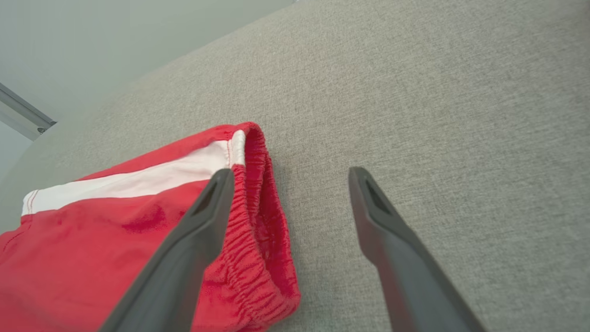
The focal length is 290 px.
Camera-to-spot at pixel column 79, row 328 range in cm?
17.7
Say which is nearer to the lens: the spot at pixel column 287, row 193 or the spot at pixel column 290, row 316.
spot at pixel column 290, row 316
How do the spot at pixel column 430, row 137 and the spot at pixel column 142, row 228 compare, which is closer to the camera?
spot at pixel column 430, row 137
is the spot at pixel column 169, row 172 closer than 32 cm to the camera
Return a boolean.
true
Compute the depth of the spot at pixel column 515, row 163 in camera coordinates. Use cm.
15.1
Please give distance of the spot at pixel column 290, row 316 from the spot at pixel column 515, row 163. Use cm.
14.1
